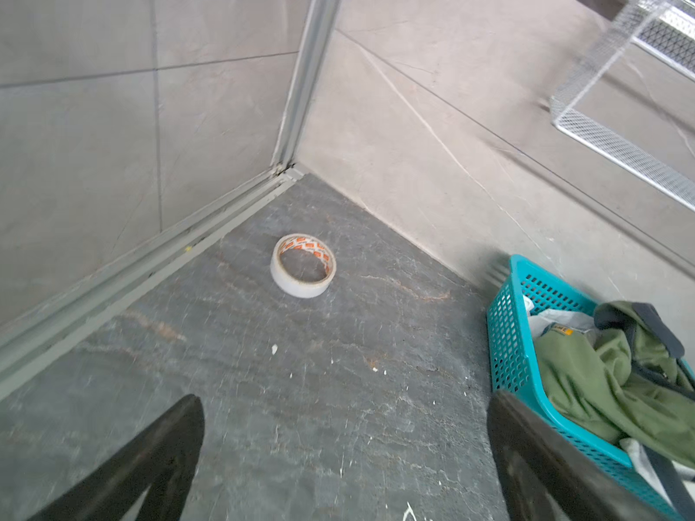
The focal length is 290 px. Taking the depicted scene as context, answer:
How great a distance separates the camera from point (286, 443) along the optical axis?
290mm

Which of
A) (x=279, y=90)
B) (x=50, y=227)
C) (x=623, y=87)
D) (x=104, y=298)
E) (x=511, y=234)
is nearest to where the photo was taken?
(x=50, y=227)

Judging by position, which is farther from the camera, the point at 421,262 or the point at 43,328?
the point at 421,262

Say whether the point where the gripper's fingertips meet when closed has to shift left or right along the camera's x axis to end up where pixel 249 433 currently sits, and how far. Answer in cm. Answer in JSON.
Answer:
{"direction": "left", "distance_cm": 9.2}

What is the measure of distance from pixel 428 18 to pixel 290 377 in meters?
0.488

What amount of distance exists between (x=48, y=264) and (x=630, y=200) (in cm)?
75.0

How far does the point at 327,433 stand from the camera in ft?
1.020

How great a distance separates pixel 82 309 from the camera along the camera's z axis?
30.8 cm

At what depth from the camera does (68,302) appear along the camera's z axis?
1.047ft

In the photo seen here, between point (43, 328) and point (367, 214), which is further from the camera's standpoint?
point (367, 214)

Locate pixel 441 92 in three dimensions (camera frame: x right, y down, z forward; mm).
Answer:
(147, -246, 449)

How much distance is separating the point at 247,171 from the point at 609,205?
0.598 meters

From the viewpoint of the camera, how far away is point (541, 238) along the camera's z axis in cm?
51.0

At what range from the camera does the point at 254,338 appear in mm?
341

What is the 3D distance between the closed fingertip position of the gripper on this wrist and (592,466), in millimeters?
62

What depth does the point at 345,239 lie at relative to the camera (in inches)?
20.12

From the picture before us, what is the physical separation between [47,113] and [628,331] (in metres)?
0.675

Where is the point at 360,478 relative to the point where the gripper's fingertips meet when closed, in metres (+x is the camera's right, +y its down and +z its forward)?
(0.014, 0.155, 0.202)

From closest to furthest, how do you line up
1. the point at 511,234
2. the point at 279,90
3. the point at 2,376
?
1. the point at 2,376
2. the point at 279,90
3. the point at 511,234

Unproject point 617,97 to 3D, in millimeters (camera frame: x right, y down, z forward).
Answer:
(348, -197, 370)

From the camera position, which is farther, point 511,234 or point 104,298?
point 511,234

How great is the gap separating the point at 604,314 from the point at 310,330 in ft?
1.439

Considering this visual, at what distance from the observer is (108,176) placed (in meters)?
0.299

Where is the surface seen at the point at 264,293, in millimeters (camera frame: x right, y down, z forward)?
(-109, 39, 382)

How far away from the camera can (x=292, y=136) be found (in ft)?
1.857

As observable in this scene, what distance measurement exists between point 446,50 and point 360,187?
0.254 m

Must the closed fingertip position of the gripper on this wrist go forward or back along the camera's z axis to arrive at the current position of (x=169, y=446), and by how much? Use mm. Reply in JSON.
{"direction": "back", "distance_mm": 17}
